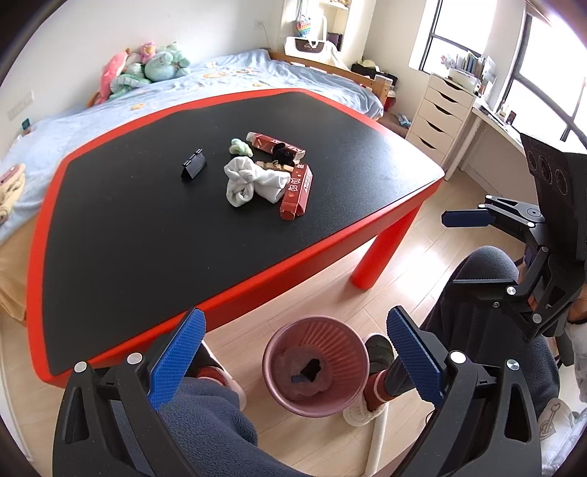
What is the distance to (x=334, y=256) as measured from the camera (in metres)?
0.24

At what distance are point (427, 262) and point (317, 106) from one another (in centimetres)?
75.1

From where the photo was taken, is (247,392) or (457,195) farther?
(457,195)

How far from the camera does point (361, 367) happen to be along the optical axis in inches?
15.79

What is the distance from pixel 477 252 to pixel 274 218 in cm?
30.4

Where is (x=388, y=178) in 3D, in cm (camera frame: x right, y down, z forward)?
(13.9, -10.7, 31.0)

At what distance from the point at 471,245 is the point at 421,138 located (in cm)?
82.5

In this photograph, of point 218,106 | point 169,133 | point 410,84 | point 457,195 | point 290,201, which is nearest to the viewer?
point 290,201

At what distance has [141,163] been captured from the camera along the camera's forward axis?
0.27 meters

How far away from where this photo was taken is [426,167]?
36.3cm

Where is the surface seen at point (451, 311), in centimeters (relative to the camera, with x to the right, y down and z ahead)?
(23.4, 9.5, 27.3)

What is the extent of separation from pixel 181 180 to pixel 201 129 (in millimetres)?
158

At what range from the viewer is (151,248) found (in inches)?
7.47

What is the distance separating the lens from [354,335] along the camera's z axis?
424 millimetres

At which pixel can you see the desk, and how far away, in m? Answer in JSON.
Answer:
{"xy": [121, 235], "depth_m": 0.193}

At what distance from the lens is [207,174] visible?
263 millimetres

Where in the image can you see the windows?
[520,70]

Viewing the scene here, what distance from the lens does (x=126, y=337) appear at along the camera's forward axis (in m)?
0.14

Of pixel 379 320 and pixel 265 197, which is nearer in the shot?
pixel 265 197
